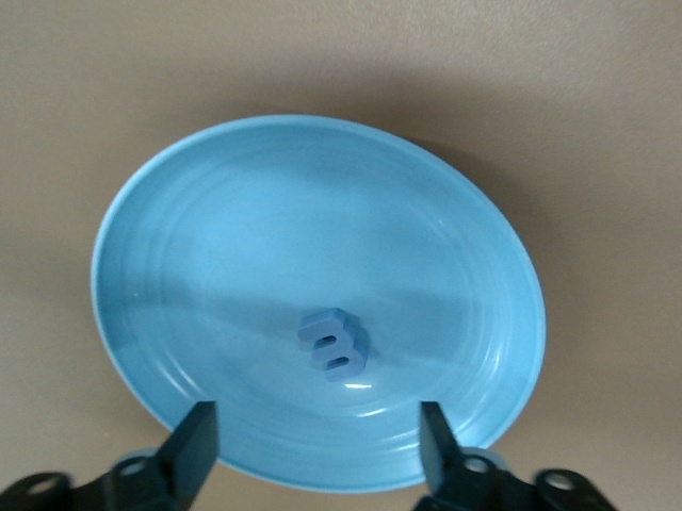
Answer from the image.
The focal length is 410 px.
- Relative to my fingertips, how far to the side is the blue plate seen at x=203, y=225 in cm?
= left by 5.2
- How far ahead of the fingertips, along the gripper's axis, is the blue plate seen at x=203, y=225 in cm? Number only.
= 2.4
- which way in the cam pic up or down so the jaws face the blue plate seen at x=203, y=225
= up
